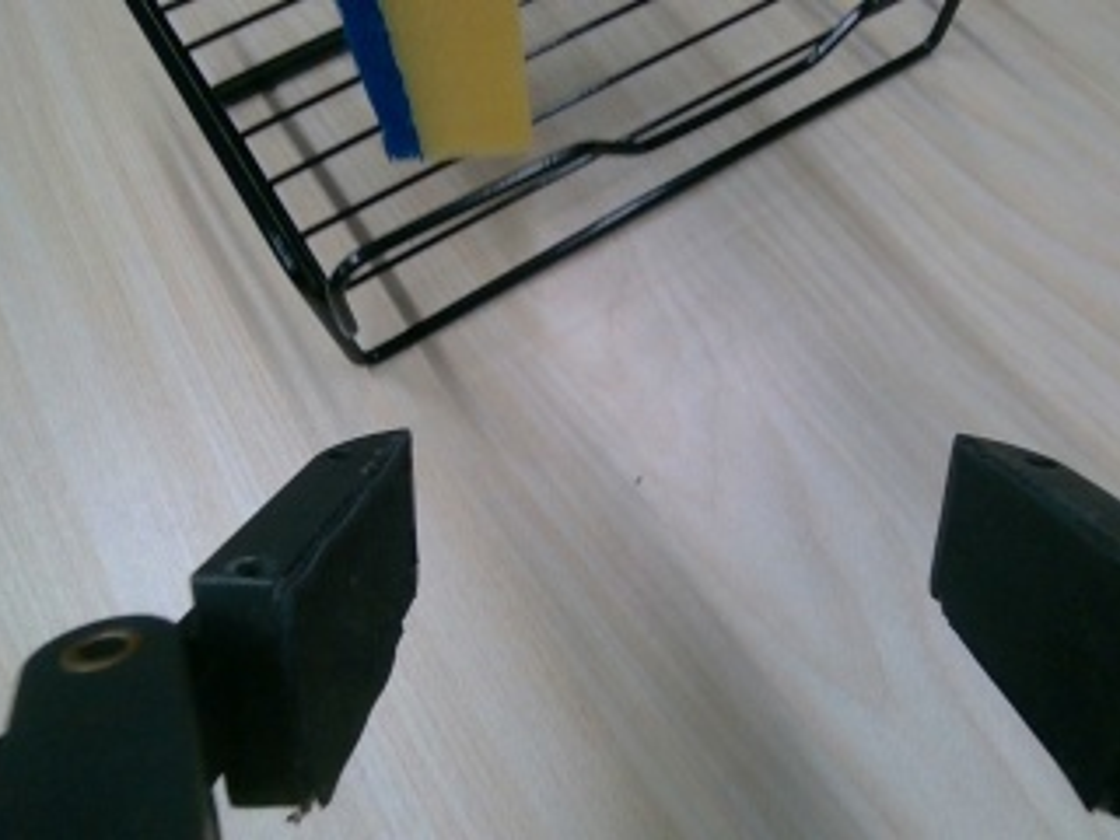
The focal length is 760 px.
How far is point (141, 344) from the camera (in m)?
0.203
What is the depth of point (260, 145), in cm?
22.8
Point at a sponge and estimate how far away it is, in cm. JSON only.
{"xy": [456, 68], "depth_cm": 15.5}
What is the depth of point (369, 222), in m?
0.216
